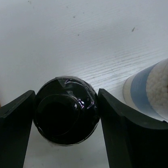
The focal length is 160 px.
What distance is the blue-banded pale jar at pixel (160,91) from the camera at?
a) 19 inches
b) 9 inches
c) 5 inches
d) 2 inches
c)
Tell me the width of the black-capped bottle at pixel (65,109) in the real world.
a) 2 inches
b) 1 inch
a)
